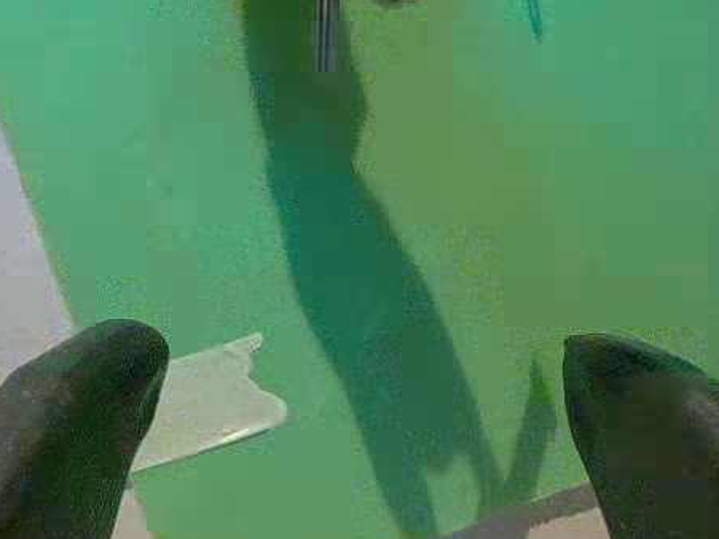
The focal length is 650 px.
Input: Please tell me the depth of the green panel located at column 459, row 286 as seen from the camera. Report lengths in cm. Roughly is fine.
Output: 29 cm
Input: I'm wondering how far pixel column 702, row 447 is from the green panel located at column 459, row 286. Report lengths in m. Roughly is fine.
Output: 0.22 m
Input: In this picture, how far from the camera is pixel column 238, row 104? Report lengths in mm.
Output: 234 mm
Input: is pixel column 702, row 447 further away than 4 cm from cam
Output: yes
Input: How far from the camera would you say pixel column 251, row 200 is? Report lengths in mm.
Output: 246 mm
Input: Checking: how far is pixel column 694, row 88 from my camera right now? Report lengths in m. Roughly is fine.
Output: 0.30 m
